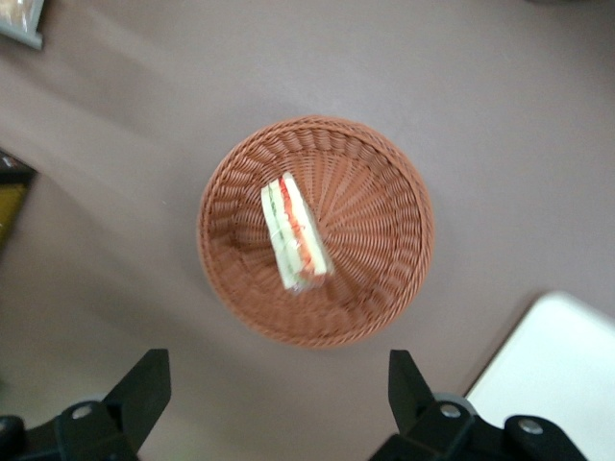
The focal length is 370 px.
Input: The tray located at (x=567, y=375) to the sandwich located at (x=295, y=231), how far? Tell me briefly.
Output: Roughly 18.3 in.
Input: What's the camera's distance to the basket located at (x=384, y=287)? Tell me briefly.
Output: Around 19.7 in.
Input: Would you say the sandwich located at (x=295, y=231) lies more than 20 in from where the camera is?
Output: no
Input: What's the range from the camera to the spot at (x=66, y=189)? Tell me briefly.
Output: Roughly 20.1 in from the viewpoint.
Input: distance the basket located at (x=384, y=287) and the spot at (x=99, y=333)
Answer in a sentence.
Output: They're about 16.7 in apart.
